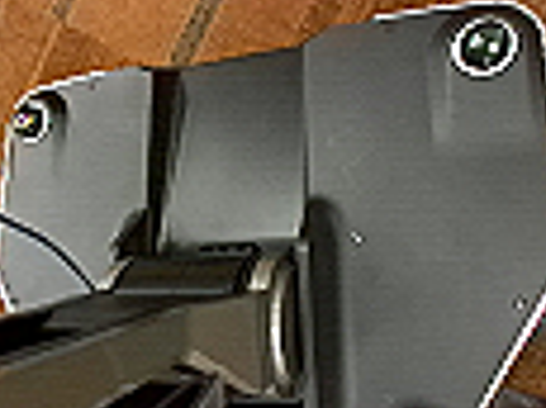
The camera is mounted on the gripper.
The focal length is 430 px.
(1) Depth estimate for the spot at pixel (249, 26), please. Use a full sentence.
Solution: The spot at pixel (249, 26) appears at a camera distance of 75.8 cm.
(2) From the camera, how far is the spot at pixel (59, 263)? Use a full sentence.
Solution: In this image, the depth of the spot at pixel (59, 263) is roughly 53.2 cm.
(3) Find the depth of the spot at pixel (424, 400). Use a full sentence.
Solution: Along the camera's viewing axis, the spot at pixel (424, 400) is 36.1 cm out.
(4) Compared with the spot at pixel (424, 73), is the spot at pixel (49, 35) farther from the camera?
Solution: yes
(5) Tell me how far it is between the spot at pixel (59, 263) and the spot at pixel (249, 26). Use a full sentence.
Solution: distance from the spot at pixel (59, 263) to the spot at pixel (249, 26) is roughly 49.6 cm
